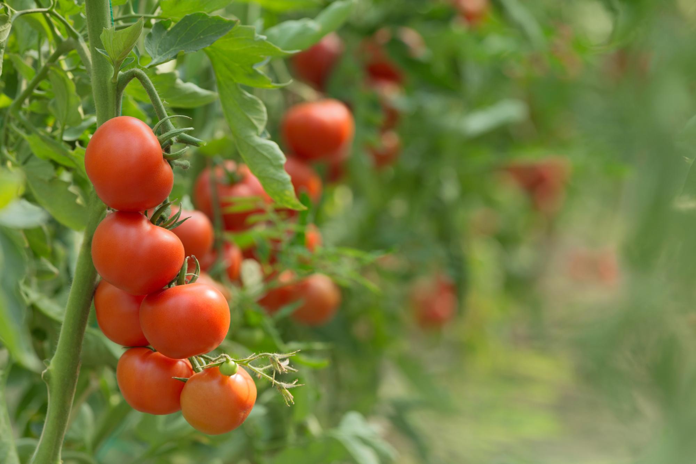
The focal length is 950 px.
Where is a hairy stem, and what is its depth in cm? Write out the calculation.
Pixel: (152, 100)
Edges: (121, 72), (196, 146)
Apparent size = sqrt((196 - 121)^2 + (146 - 72)^2) = 105 px
True size: about 7.3 cm
Distance from the camera = focal length * true size / apparent size = 950 * 7.3 / 105 = 66.0 cm
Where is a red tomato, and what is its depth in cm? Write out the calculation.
Pixel: (128, 165)
Edges: (105, 123), (149, 207)
Apparent size = sqrt((149 - 105)^2 + (207 - 123)^2) = 95 px
True size: about 6.5 cm
Distance from the camera = focal length * true size / apparent size = 950 * 6.5 / 95 = 65.0 cm
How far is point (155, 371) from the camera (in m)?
0.700
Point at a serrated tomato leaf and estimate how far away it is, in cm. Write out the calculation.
Pixel: (185, 36)
Edges: (145, 49), (238, 21)
Apparent size = sqrt((238 - 145)^2 + (49 - 21)^2) = 97 px
True size: about 7.1 cm
Distance from the camera = focal length * true size / apparent size = 950 * 7.1 / 97 = 69.5 cm
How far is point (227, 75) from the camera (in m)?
0.766
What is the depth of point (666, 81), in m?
0.700
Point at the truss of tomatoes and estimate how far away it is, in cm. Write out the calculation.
Pixel: (165, 278)
Edges: (126, 116), (202, 431)
Apparent size = sqrt((202 - 126)^2 + (431 - 116)^2) = 324 px
True size: about 23.2 cm
Distance from the camera = focal length * true size / apparent size = 950 * 23.2 / 324 = 68.0 cm
